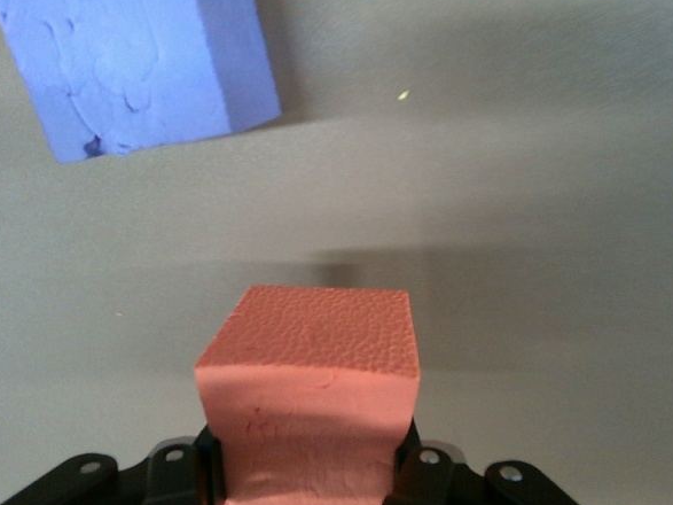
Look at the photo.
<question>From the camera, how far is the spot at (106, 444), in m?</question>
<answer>about 0.279 metres</answer>
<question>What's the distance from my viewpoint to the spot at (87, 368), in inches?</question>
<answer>about 10.1 inches</answer>
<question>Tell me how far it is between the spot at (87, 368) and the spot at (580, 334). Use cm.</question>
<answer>about 26.6 centimetres</answer>
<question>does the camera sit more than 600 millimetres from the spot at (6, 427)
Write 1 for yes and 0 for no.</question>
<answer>0</answer>
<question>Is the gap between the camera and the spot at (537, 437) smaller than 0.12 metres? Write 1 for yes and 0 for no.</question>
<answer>0</answer>
